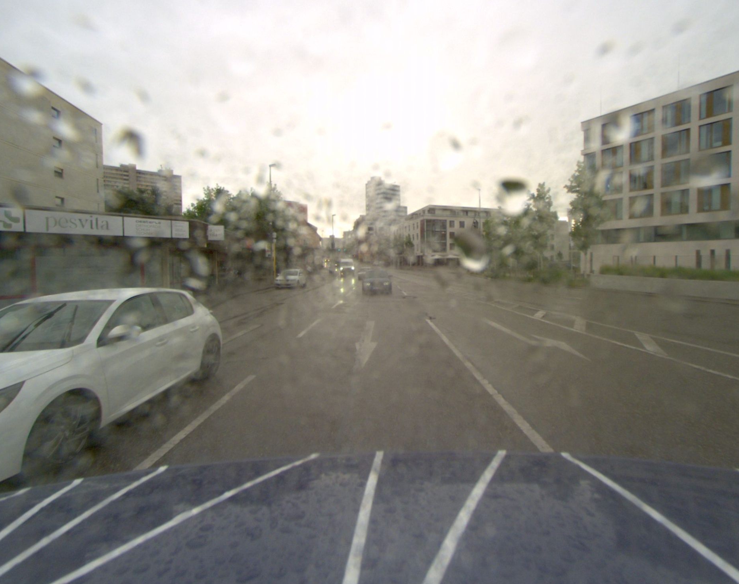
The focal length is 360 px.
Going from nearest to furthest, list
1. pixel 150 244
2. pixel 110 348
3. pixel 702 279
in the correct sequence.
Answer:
1. pixel 110 348
2. pixel 702 279
3. pixel 150 244

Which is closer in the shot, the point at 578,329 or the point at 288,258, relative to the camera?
the point at 578,329

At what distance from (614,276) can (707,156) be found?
1246 inches

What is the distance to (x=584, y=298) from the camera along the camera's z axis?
15.7 meters

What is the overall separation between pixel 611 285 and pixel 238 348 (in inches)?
728

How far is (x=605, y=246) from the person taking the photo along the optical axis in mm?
45242

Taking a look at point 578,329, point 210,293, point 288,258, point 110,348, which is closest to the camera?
point 110,348

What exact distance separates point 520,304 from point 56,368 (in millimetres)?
13781

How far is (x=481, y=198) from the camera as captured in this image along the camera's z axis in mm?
40299

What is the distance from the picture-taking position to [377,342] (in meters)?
8.20

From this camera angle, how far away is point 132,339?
4210 mm

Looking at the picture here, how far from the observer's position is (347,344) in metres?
8.22

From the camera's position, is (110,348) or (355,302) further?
(355,302)

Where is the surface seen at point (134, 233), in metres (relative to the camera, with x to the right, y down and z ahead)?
(-10.17, -2.59, 15.87)

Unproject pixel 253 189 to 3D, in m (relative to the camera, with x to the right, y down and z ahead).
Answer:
(-16.44, -14.65, 51.08)

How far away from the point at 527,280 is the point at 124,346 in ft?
91.3

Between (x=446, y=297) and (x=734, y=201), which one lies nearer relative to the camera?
(x=446, y=297)

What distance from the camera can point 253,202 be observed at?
4322 cm

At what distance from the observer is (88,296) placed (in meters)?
15.8

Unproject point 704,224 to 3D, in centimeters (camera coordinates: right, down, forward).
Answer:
(3593, -726, 3712)

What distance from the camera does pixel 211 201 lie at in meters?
40.4

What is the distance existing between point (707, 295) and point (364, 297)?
1480 centimetres

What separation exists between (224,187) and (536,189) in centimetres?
3270
